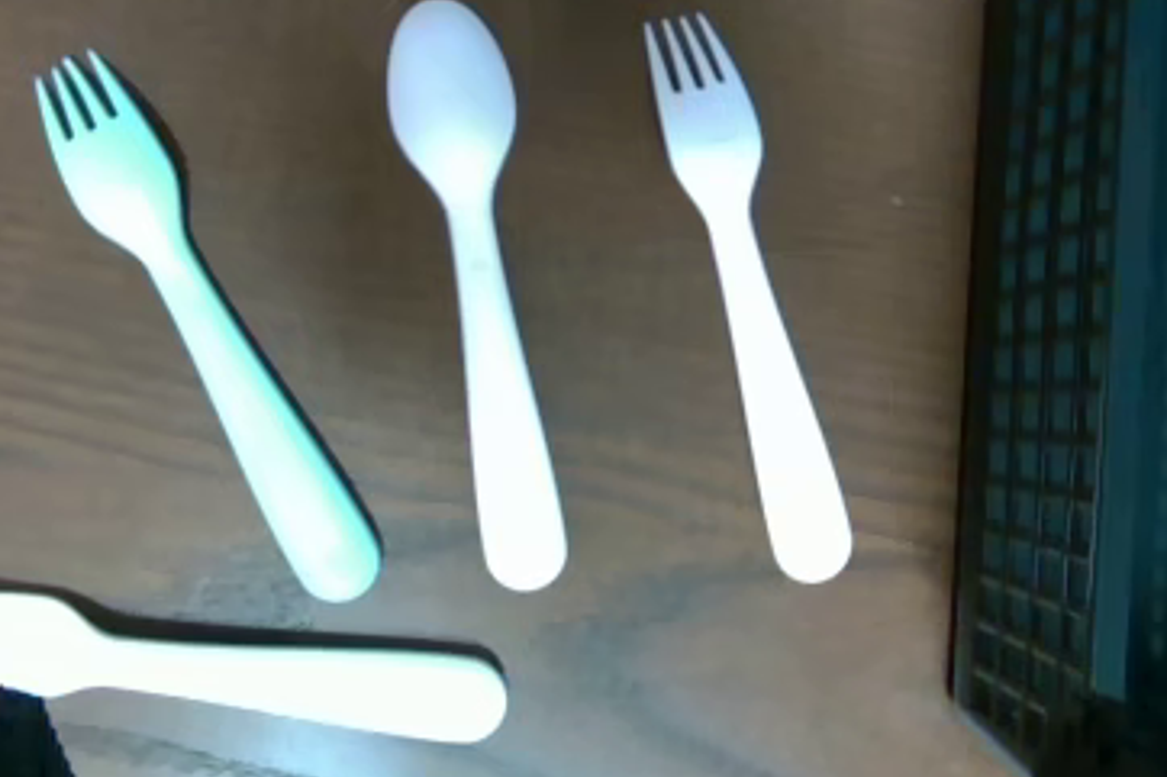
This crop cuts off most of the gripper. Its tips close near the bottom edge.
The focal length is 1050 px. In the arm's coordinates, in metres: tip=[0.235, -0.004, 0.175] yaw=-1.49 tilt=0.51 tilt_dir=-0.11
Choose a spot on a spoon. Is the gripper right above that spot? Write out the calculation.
Spoon: pixel (446, 69)
Spot straight below the gripper: (457, 539)
Gap right in the image ≈ -0.006 m
Gap up in the image ≈ 0.125 m
Image right, in the arm's axes = (cos(yaw), sin(yaw)) = (cos(-1.49), sin(-1.49)) = (0.081, -0.997)
Image up, in the arm's axes = (-sin(yaw), cos(yaw)) = (0.997, 0.081)
Move = gap right × image right + gap up × image up = -0.006 × (0.081, -0.997) + 0.125 × (0.997, 0.081) = (0.124, 0.016) m
Target = tip + move = (0.235, -0.004) + (0.124, 0.016) = (0.359, 0.012) m
Length of the move = √(0.124² + 0.016²) = 0.125 m
Lined up (within 0.02 m)? 0.125 ≥ 0.02, so no
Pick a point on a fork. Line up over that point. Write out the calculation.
Fork: pixel (704, 101)
Spot straight below the gripper: (457, 539)
Gap right in the image ≈ 0.064 m
Gap up in the image ≈ 0.119 m
Image right, in the arm's axes = (cos(yaw), sin(yaw)) = (cos(-1.49), sin(-1.49)) = (0.081, -0.997)
Image up, in the arm's axes = (-sin(yaw), cos(yaw)) = (0.997, 0.081)
Move = gap right × image right + gap up × image up = 0.064 × (0.081, -0.997) + 0.119 × (0.997, 0.081) = (0.124, -0.054) m
Target = tip + move = (0.235, -0.004) + (0.124, -0.054) = (0.359, -0.058) m
Length of the move = √(0.124² + (-0.054)²) = 0.135 m
Lined up to begin with (within 0.02 m)? 0.135 ≥ 0.02, so no
